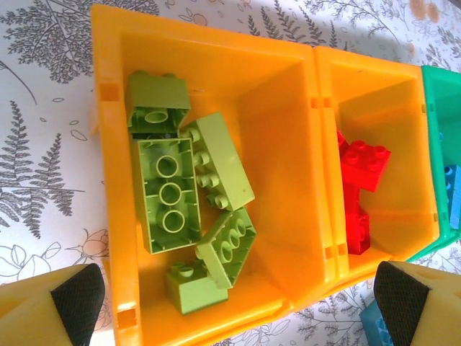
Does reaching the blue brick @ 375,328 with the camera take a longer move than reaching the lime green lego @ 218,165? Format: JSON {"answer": "yes"}
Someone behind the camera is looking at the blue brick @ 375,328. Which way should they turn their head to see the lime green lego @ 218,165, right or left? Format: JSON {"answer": "left"}
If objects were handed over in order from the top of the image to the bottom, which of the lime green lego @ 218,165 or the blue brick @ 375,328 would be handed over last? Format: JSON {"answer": "the blue brick"}
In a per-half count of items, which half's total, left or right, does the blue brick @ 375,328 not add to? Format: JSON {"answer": "left"}
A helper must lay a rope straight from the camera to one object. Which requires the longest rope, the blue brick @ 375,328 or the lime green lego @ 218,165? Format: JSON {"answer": "the blue brick"}
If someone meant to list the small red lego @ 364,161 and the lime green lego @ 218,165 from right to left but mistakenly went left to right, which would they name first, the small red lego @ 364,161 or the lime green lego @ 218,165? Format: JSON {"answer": "the lime green lego"}
